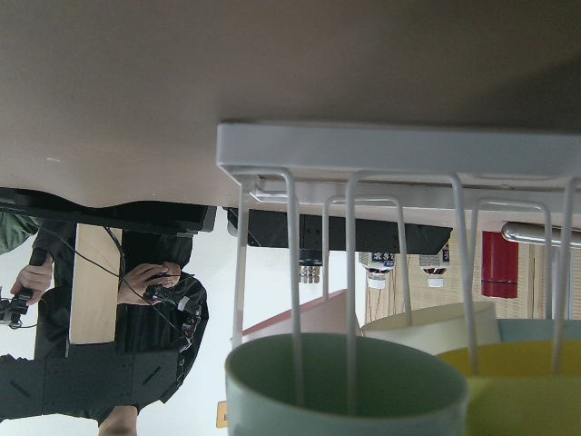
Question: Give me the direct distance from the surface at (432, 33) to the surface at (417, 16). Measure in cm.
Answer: 0.7

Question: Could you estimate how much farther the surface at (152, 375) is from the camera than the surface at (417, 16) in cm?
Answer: 96.5

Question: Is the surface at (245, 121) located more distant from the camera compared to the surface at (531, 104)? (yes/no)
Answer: yes

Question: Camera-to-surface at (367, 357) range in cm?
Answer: 15.5

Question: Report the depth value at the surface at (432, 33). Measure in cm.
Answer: 7.9

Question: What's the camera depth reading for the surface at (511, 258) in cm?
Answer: 76.0

